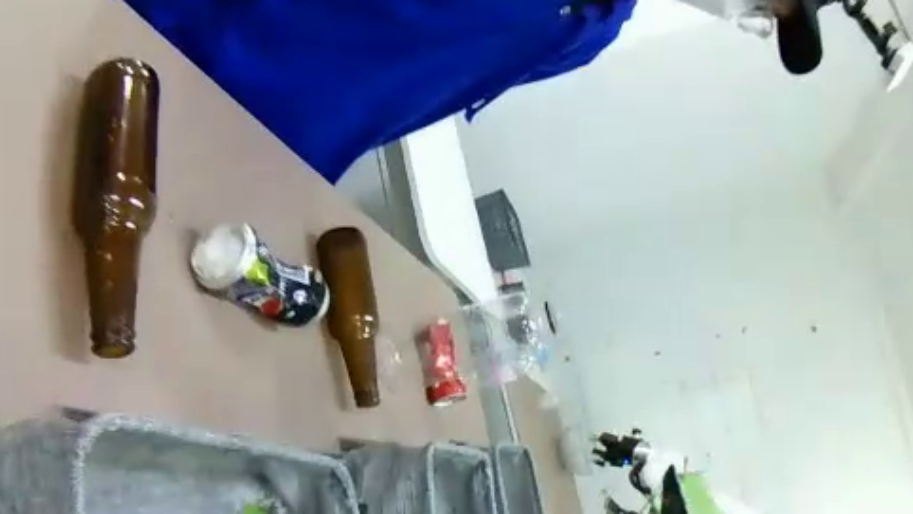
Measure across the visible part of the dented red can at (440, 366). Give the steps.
Real size ≈ 11.8 cm
Edges: (430, 326), (449, 403)
Size in pixels = √((449 − 430)² + (403 − 326)²) = 79 px
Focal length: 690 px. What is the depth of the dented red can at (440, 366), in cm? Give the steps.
Depth = focal length × real size ÷ size in pixels = 690 × 11.8 ÷ 79 = 103.1 cm
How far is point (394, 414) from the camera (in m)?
0.837
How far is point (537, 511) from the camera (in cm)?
114.5
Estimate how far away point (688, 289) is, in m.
3.560
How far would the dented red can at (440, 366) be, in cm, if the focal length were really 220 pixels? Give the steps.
Depth = focal length × real size ÷ size in pixels = 220 × 11.8 ÷ 79 = 32.9 cm
